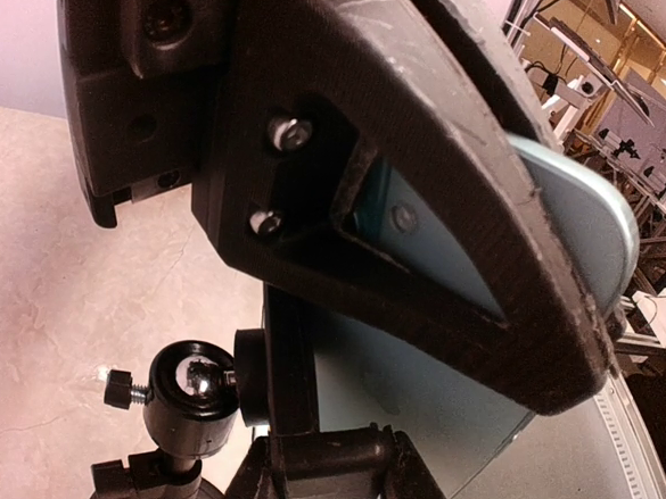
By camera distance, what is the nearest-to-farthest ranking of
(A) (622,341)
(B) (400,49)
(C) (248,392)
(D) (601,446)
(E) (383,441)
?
(B) (400,49)
(E) (383,441)
(C) (248,392)
(D) (601,446)
(A) (622,341)

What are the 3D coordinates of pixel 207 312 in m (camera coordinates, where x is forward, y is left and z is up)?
(0.375, 0.121, -0.061)

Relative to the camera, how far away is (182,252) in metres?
0.42

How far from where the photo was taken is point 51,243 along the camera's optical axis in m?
0.36

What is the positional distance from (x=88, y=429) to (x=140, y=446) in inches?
1.72

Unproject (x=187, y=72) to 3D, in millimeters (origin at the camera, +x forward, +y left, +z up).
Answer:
(61, 25, 30)

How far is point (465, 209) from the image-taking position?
51mm

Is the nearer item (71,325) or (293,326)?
(293,326)

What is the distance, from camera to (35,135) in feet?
1.57

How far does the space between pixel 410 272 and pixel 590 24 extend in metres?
4.93

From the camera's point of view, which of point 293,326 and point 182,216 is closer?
point 293,326

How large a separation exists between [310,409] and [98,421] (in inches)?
10.32

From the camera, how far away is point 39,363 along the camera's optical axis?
0.26 metres

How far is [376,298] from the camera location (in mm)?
71

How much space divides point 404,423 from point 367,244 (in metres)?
0.05

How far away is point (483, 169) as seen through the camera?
0.05 m

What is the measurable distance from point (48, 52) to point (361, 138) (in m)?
0.76

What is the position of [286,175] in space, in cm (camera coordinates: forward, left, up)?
(6.7, 0.8, 1.3)

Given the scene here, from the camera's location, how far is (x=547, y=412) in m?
0.06

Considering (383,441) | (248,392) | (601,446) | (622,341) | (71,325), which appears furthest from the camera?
(622,341)

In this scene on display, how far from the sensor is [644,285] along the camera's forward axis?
2.46 meters

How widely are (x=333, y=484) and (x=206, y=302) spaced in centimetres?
33.8

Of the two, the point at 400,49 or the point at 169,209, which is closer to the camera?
the point at 400,49
